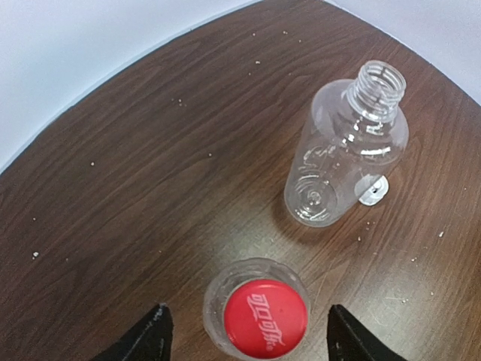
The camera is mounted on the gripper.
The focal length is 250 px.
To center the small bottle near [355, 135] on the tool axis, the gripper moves two inches right and two inches up.
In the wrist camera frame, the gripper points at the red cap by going up.
